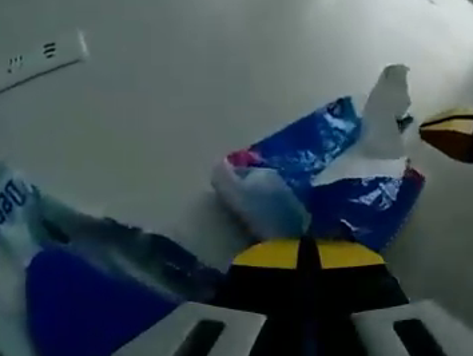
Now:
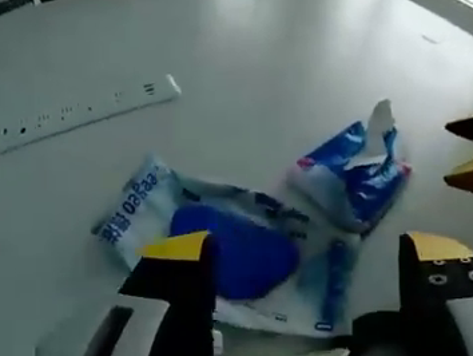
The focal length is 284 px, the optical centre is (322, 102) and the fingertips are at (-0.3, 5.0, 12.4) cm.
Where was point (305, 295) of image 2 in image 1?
out of view
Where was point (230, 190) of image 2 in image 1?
[111, 227]
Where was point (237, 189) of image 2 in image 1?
[121, 226]
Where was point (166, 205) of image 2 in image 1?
[23, 248]
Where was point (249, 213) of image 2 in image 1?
[141, 270]
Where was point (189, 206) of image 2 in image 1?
[52, 252]
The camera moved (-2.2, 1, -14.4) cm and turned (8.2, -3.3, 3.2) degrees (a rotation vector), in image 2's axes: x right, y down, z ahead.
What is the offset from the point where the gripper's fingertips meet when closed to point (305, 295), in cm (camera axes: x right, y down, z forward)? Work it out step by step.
Match in image 1: out of view, so can't triangulate
Estimated depth ≈ 18.9 cm
Right of the camera ≈ -1.4 cm
Down from the camera ≈ 15.4 cm
From the fingertips = (right, down, depth) - fingertips = (-1.4, 15.4, 18.9) - (-0.3, 5.0, 12.4) = (-1.1, 10.4, 6.5) cm
Would the fingertips close on that exact spot? no
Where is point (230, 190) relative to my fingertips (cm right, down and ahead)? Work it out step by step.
Match in image 1: (111, 227)
Lens distortion: too large to triangulate
Estimated depth ≈ 24.7 cm
Right of the camera ≈ -8.6 cm
Down from the camera ≈ 8.3 cm
From the fingertips = (right, down, depth) - fingertips = (-8.6, 8.3, 24.7) - (-0.3, 5.0, 12.4) = (-8.3, 3.3, 12.3) cm
Would the fingertips close on that exact spot? no
